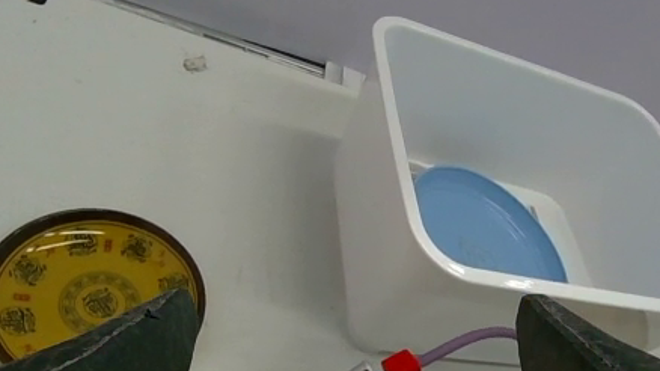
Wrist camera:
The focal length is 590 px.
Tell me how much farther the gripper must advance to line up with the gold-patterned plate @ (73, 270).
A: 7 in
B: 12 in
A: 7 in
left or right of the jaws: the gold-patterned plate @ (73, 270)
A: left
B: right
A: left
